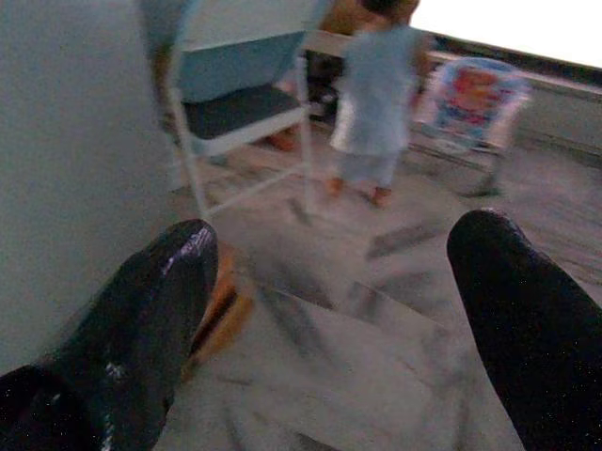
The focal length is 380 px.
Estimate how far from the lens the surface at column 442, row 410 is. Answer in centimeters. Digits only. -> 85.1
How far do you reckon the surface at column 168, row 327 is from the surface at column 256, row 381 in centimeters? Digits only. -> 85.2
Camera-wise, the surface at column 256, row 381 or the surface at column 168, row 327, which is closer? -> surface at column 168, row 327
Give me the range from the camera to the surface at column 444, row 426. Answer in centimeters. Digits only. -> 82.9
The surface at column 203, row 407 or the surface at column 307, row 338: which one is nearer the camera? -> surface at column 203, row 407
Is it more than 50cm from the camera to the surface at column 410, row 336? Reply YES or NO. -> YES
